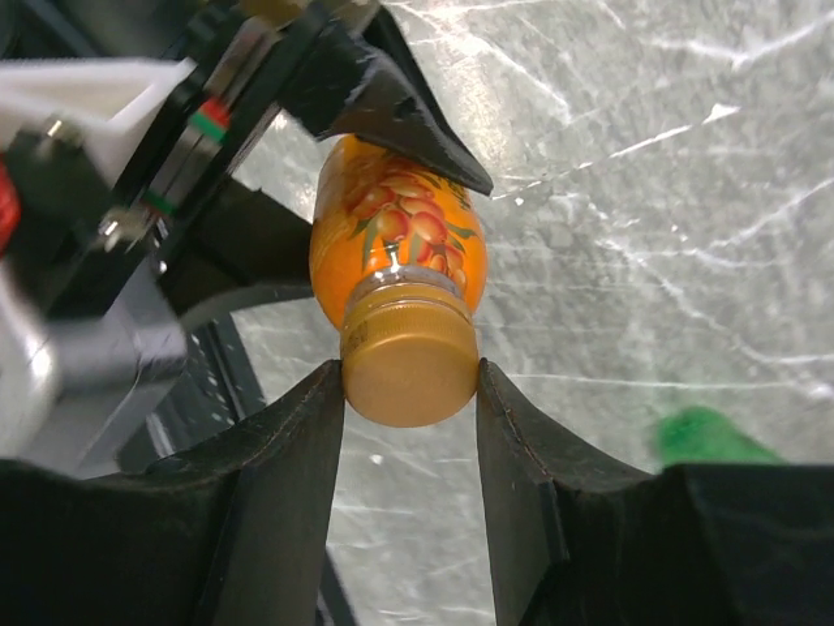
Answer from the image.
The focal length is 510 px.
1. How far apart sideways are the gripper tips and the bottle near x=398, y=251, and in what direction (centimeters)?
left: 0.3 centimeters
2. From the tips of the fingers, how far is it to the cap near x=409, y=346 (centimeters)?
1.6 centimeters
3. Camera distance of the bottle near x=398, y=251 (centimeters)?
15.3 centimeters
